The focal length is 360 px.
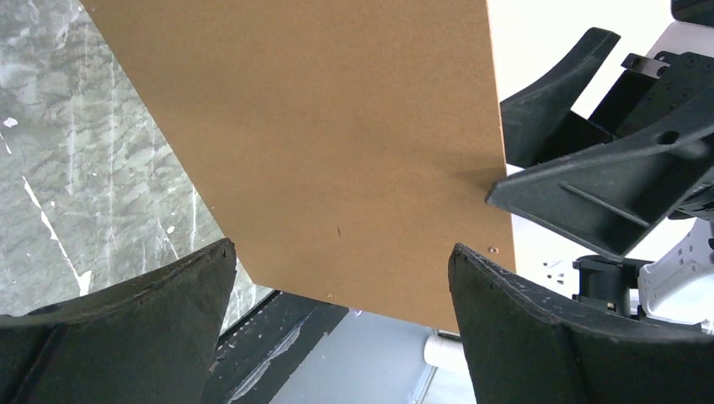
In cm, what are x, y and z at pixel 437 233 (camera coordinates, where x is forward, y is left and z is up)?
(23.4, -5.2, -1.9)

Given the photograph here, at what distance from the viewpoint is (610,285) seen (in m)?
0.461

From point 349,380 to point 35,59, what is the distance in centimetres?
59.2

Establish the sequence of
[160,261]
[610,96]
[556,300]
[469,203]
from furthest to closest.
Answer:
[160,261] > [610,96] > [469,203] > [556,300]

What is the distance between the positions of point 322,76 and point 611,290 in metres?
0.465

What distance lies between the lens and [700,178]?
16.3 centimetres

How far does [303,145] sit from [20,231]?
8.29 inches

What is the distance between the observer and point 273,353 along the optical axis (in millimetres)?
465

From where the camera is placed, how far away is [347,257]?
0.308m

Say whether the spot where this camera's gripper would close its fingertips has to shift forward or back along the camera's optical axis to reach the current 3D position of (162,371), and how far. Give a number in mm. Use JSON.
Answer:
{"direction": "back", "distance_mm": 57}

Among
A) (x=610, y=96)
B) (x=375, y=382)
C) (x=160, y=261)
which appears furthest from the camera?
(x=375, y=382)

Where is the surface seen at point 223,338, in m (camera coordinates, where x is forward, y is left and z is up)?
(0.408, 0.149, -0.152)

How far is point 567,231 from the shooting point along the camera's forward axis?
0.614 feet

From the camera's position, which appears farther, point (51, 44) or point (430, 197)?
point (51, 44)

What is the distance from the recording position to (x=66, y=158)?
0.908 feet

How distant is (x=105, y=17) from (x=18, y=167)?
0.428 feet

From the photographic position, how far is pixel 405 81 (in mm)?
179

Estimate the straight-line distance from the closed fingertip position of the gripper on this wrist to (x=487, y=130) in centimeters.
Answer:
9.0

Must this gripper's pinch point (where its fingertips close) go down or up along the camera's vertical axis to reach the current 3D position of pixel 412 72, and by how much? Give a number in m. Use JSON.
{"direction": "up", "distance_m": 0.081}

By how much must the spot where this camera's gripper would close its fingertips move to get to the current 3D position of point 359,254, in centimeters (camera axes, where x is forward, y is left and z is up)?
(14.7, -0.9, -2.3)

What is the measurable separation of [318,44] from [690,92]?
191mm

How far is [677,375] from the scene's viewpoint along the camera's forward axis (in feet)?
0.153

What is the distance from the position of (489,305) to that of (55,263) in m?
0.314

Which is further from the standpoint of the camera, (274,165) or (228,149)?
(228,149)

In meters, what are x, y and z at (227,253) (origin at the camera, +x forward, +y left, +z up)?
(0.138, 0.049, -0.019)

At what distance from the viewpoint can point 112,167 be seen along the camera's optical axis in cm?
30.5

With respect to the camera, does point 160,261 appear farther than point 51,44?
Yes
